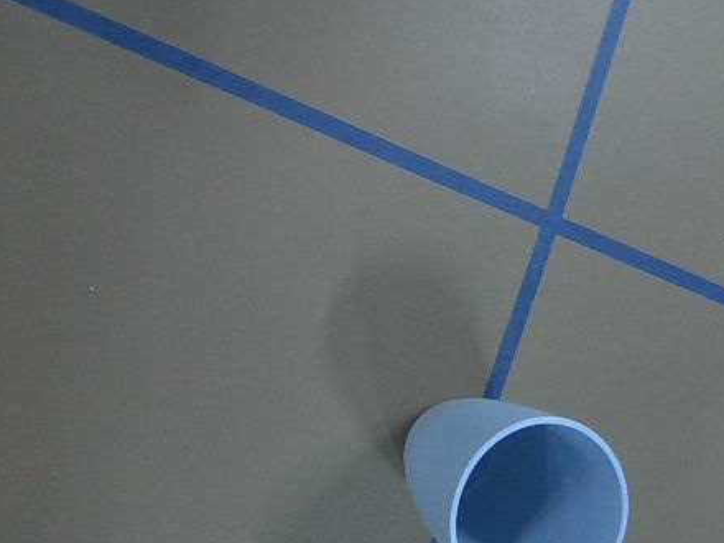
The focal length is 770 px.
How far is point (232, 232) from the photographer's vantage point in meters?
0.371

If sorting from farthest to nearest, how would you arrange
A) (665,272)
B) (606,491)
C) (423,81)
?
(665,272) > (423,81) > (606,491)

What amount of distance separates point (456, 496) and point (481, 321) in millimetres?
132

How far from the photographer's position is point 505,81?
402mm

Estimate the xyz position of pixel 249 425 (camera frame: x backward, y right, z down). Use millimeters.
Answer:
(-375, -54, 74)

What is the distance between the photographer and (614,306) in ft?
1.384

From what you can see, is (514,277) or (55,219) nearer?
(55,219)

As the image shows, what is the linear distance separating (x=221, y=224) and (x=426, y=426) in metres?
0.138

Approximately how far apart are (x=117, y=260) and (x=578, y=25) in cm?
26.9

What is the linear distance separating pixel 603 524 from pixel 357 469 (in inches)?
4.97

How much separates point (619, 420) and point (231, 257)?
0.765 feet

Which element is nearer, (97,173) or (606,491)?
(606,491)

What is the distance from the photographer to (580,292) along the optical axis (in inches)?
16.39

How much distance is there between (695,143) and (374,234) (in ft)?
0.656

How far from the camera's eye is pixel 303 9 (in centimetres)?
37.5

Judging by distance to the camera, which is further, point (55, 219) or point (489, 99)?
point (489, 99)

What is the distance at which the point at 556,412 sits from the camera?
1.361 feet

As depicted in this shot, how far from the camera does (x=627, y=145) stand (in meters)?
0.421

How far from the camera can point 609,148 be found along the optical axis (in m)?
0.418

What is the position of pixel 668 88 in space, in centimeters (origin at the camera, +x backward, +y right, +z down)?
(-42.6, 17.6, -10.5)

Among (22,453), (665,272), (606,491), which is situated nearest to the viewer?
(606,491)

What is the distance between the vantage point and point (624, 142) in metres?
0.420

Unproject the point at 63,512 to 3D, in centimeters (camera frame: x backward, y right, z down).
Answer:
(-35.6, -13.4, 10.9)
